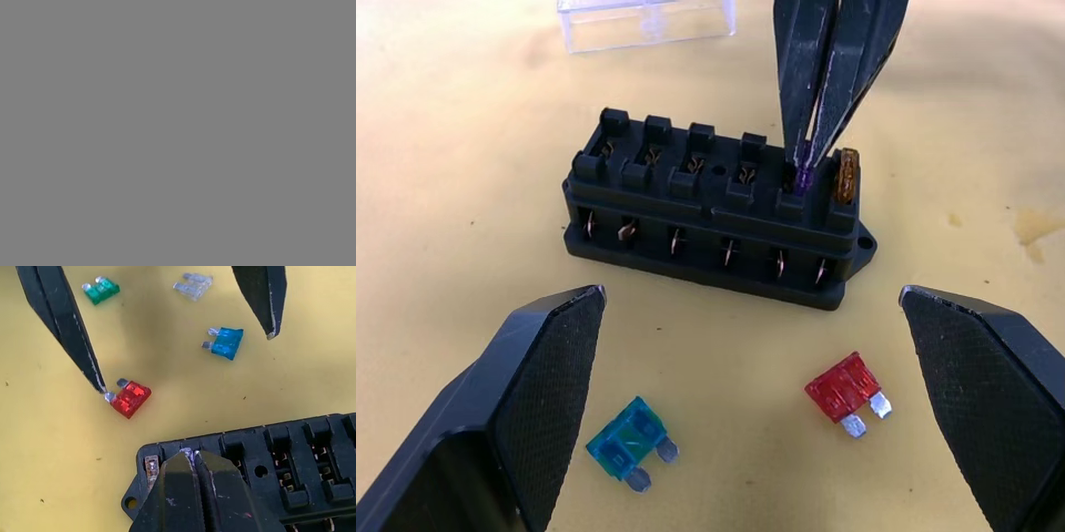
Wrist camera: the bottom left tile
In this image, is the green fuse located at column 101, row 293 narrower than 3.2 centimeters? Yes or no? yes
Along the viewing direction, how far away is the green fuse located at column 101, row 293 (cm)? about 18.3 centimeters
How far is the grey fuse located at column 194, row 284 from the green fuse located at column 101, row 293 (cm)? about 5.7 centimeters
